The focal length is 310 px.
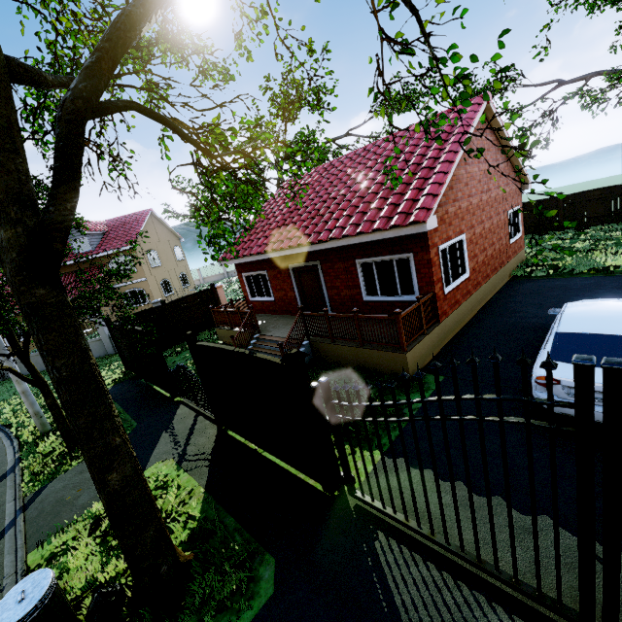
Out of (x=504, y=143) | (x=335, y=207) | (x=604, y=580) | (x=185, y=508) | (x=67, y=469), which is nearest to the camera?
(x=604, y=580)

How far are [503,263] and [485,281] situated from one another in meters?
2.40

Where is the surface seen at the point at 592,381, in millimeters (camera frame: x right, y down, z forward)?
(2025, 507, 2238)

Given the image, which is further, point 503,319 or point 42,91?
point 503,319

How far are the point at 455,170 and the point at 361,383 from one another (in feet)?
22.9

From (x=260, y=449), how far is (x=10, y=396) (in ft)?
53.3

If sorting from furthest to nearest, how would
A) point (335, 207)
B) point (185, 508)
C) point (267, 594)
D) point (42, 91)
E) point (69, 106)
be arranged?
point (335, 207) > point (42, 91) > point (185, 508) > point (267, 594) > point (69, 106)

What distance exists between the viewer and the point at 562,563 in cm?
359

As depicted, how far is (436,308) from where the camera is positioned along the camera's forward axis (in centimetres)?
884

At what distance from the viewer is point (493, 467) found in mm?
4934

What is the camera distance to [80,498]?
689cm

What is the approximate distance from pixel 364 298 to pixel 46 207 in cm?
855

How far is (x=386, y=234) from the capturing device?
8422mm

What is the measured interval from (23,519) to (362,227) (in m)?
10.6

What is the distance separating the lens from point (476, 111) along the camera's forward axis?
9.84 m

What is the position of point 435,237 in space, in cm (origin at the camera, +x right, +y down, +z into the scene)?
(346, -203, 861)

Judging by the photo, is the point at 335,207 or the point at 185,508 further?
the point at 335,207

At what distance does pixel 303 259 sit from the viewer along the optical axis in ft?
39.1

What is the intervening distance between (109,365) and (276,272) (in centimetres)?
1106

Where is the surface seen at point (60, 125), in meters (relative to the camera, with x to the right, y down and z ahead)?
(-2.59, -1.91, 3.21)

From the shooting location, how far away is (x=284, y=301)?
13.7 metres

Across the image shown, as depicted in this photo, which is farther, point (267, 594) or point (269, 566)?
point (269, 566)

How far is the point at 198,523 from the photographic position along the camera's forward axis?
5.33 m
